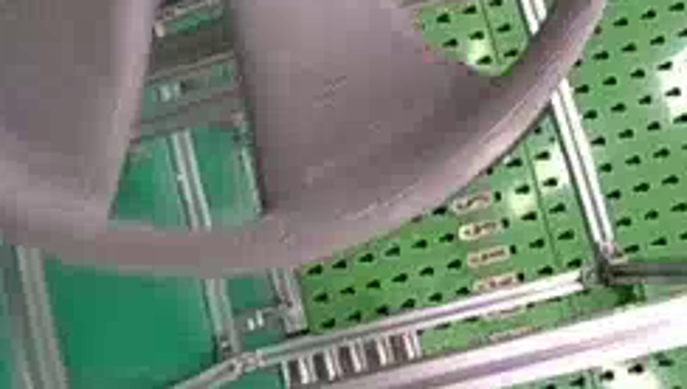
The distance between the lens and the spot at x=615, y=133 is 44.2 inches.
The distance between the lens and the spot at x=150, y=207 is 24.5 inches.
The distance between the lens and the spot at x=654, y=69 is 44.7 inches.
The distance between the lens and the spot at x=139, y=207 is 23.6 inches.
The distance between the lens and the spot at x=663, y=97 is 44.4 inches.
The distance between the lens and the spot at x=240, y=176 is 43.0 inches.
